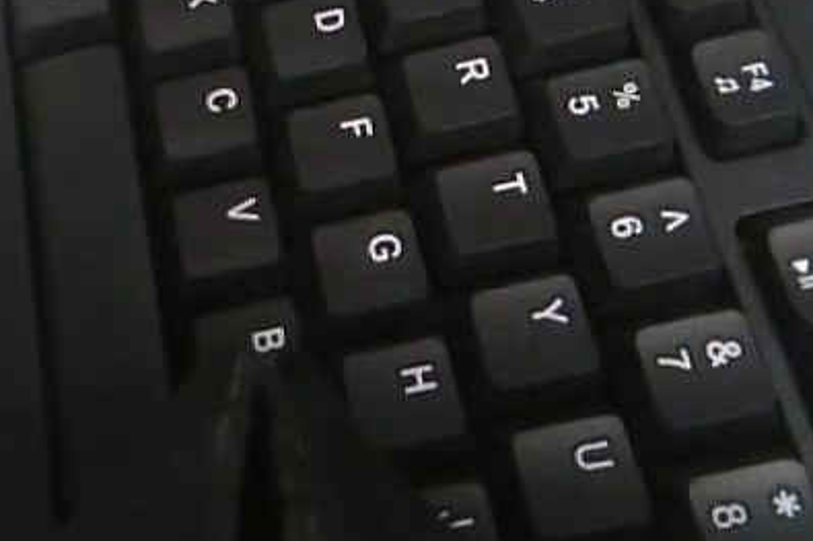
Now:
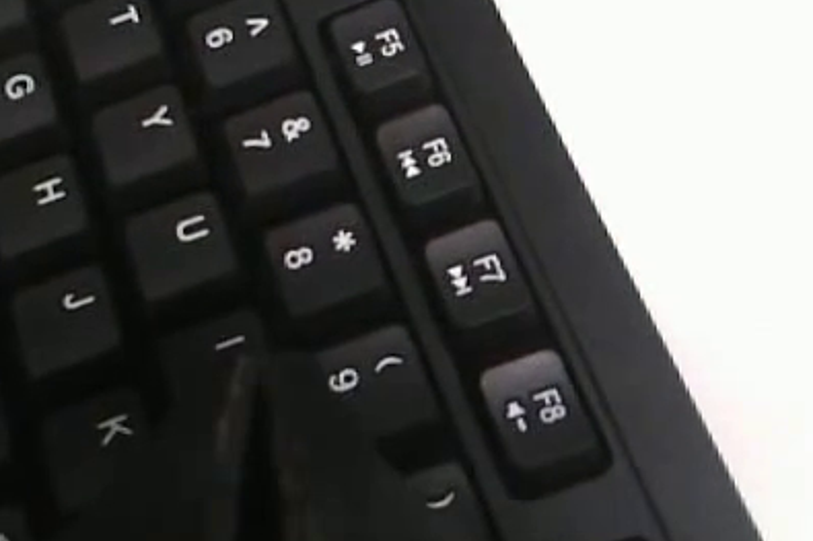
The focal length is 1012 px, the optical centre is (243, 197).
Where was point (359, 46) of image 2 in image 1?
[801, 264]
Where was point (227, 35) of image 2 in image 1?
[636, 226]
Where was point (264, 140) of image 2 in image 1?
[683, 361]
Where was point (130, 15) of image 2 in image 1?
[517, 184]
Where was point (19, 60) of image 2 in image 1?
[385, 217]
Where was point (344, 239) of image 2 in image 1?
[786, 500]
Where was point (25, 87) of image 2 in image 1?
[392, 250]
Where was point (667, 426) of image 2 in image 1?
out of view
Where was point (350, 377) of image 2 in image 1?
out of view
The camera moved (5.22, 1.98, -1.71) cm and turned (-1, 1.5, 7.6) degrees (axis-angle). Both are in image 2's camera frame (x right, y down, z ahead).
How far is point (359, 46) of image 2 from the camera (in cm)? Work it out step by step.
Same point in image 1: (801, 264)
Lens distortion: small
Without the rotation = (801, 264) rotated by (1, -1.5, -7.6) degrees = (770, 174)
Parallax in x = 770 - 359 = 411 px
Pixels from centre = 770 - 243 = 527 px
Depth = (focal length * move right - pixels from centre * move ahead) / parallax = (1012 * 5.22 - 527 * (-1.71)) / 411 = (5282.64 - (-901.17)) / 411 = 6183.81 / 411 = 15.0 cm
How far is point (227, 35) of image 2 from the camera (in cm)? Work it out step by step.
Same point in image 1: (636, 226)
Lens distortion: small
Without the rotation = (636, 226) rotated by (1, -1.5, -7.6) degrees = (605, 158)
Parallax in x = 605 - 227 = 378 px
Pixels from centre = 605 - 243 = 362 px
Depth = (focal length * move right - pixels from centre * move ahead) / parallax = (1012 * 5.22 - 362 * (-1.71)) / 378 = (5282.64 - (-619.02)) / 378 = 5901.66 / 378 = 15.6 cm
